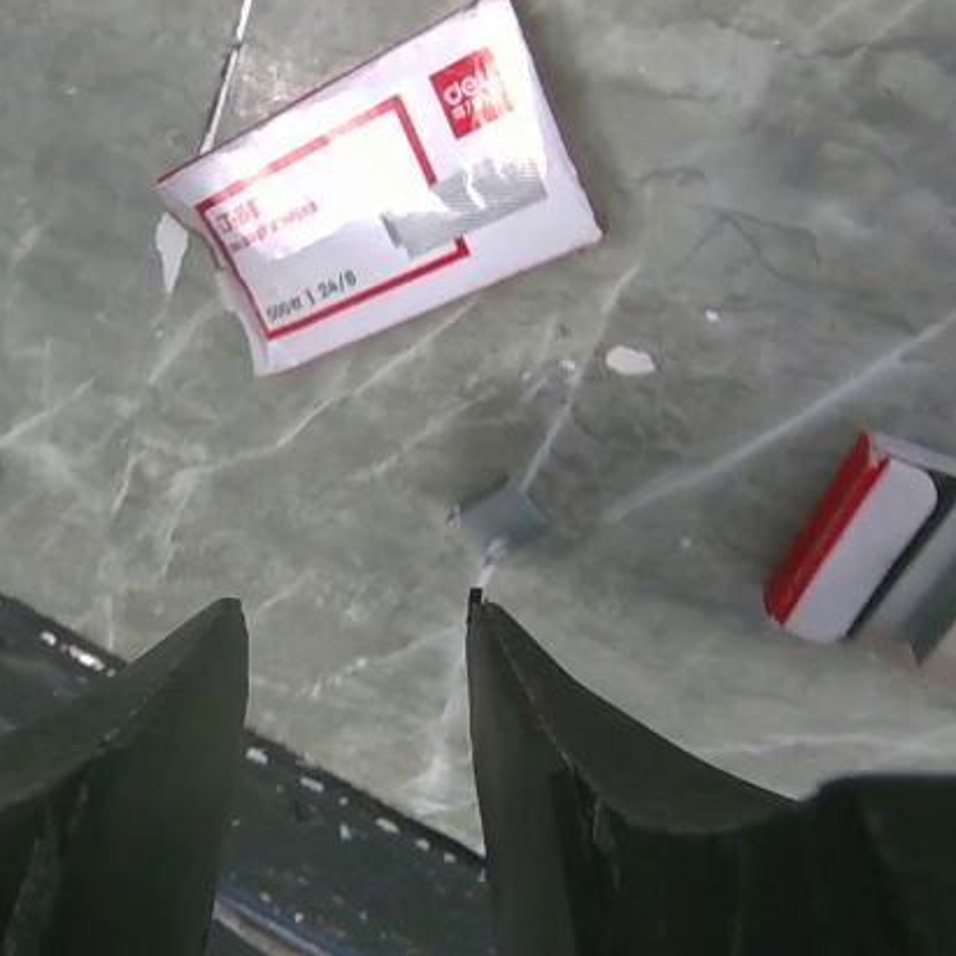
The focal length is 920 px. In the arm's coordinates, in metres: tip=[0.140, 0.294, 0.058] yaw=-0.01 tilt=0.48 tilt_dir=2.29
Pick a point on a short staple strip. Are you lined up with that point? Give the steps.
Short staple strip: at (503, 519)
Going straight down, the gripper lands at: (433, 492)
Gap right in the image ≈ 0.014 m
Gap up in the image ≈ -0.004 m
Image right, in the arm's axes = (cos(yaw), sin(yaw)) = (cos(-0.01), sin(-0.01)) = (1.000, -0.010)
Image up, in the arm's axes = (-sin(yaw), cos(yaw)) = (0.010, 1.000)
Move = gap right × image right + gap up × image up = 0.014 × (1.000, -0.010) + (-0.004) × (0.010, 1.000) = (0.014, -0.004) m
New position = tip + move = (0.140, 0.294) + (0.014, -0.004) = (0.154, 0.290) m
Distance to move = √(0.014² + (-0.004)²) = 0.015 m
Lined up (within 0.02 m)? 0.015 < 0.02, so yes
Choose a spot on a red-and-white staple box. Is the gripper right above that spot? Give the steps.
Red-and-white staple box: at (382, 182)
Going straight down, the gripper lands at: (433, 492)
Gap right in the image ≈ -0.007 m
Gap up in the image ≈ 0.062 m
Image right, in the arm's axes = (cos(yaw), sin(yaw)) = (cos(-0.01), sin(-0.01)) = (1.000, -0.010)
Image up, in the arm's axes = (-sin(yaw), cos(yaw)) = (0.010, 1.000)
Move = gap right × image right + gap up × image up = -0.007 × (1.000, -0.010) + 0.062 × (0.010, 1.000) = (-0.006, 0.062) m
New position = tip + move = (0.140, 0.294) + (-0.006, 0.062) = (0.134, 0.356) m
Distance to move = √((-0.006)² + 0.062²) = 0.062 m
Lined up (within 0.02 m)? 0.062 ≥ 0.02, so no
